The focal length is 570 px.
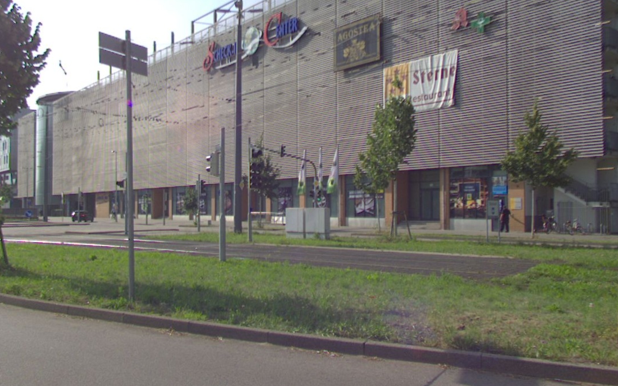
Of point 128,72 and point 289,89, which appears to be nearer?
point 128,72

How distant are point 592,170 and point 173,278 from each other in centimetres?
3540

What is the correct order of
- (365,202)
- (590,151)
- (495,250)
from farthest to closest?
(365,202)
(590,151)
(495,250)

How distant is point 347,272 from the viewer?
1237cm

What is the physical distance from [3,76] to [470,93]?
37.7 metres

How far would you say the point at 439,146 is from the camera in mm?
45091

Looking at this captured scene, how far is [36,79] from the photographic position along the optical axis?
11.4 m

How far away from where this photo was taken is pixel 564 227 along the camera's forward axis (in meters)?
40.4

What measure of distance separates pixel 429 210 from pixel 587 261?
1295 inches

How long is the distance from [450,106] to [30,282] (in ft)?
127

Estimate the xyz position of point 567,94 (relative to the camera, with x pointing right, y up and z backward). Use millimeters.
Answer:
(16091, 6091, -38975)

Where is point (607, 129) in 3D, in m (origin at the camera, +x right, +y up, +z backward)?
(18.97, 3.98, -40.09)

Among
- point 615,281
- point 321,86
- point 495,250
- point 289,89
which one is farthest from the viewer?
point 289,89

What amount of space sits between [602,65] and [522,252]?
27431 mm

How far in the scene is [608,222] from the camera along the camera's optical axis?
131 ft

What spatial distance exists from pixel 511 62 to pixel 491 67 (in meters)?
1.77

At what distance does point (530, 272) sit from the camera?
12.8 m

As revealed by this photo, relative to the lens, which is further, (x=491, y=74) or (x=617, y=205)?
(x=491, y=74)

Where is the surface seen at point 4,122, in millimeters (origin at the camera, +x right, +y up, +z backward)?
(-6237, 1402, -11083)

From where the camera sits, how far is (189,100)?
72.5 meters

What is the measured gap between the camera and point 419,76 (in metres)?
46.3

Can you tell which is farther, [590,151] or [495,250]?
[590,151]

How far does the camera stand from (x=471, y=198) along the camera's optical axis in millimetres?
43706
